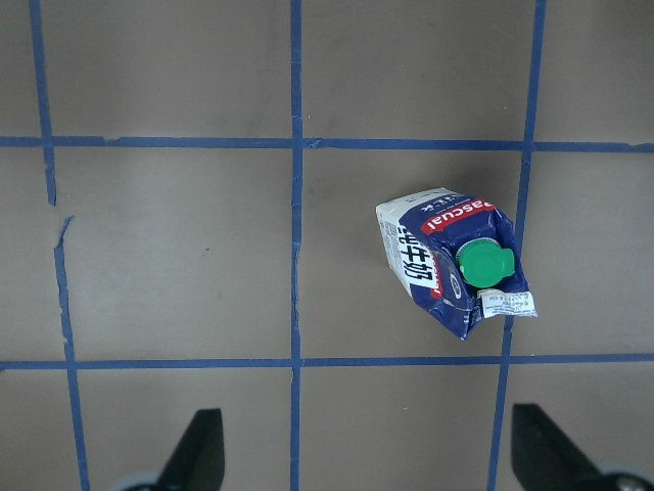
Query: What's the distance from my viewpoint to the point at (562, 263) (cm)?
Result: 51.9cm
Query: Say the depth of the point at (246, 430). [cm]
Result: 54.4cm
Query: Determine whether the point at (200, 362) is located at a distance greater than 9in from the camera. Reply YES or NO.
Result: YES
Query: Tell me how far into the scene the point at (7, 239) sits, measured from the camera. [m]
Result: 0.482m
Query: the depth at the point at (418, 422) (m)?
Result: 0.553m
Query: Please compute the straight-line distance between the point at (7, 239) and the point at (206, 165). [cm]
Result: 21.9cm
